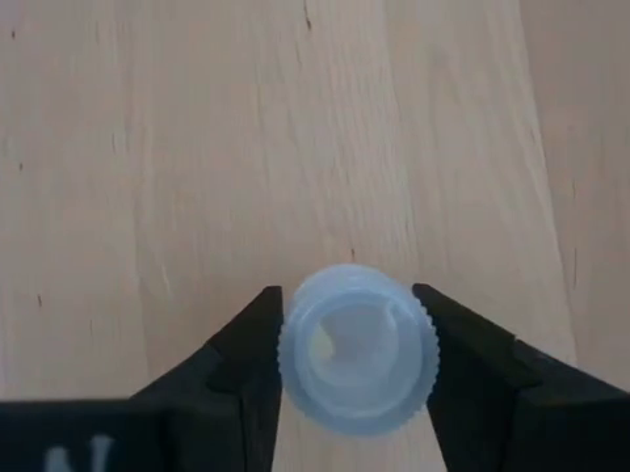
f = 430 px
- Please give distance of the spot at pixel (482, 371) from the translucent bottle seen at (357, 348).
- About 1 inch.
- Next: depth of the spot at pixel (104, 320) minus depth of the spot at pixel (482, 371).
- About 3 inches.
- How far away from the viewer does the translucent bottle seen at (357, 348) sit?
- About 3 inches.
- From the camera's point of view, is the spot at pixel (309, 308) more than 6 inches away? True or false?
- False.
